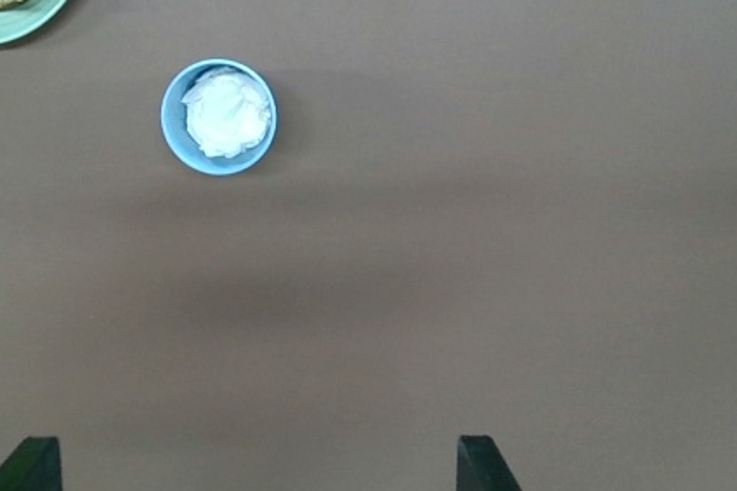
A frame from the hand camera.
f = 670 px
Input: fingertips—the blue cup at (172, 111) distance? Roughly is fine. Reply in plain English.
Output: About 351 millimeters from the blue cup at (172, 111).
